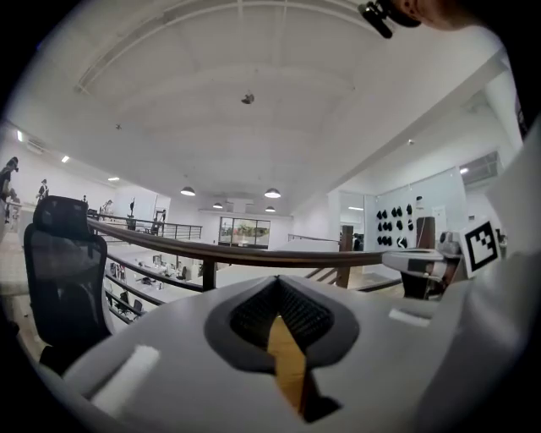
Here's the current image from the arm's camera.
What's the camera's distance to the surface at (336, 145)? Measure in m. about 2.295m
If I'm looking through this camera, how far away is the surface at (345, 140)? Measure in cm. about 200.6cm
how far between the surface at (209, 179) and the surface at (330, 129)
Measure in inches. about 177.0in
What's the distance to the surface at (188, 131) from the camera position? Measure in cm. about 244.5cm
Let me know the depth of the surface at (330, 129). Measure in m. about 2.489m
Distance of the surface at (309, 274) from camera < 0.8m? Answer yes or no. no
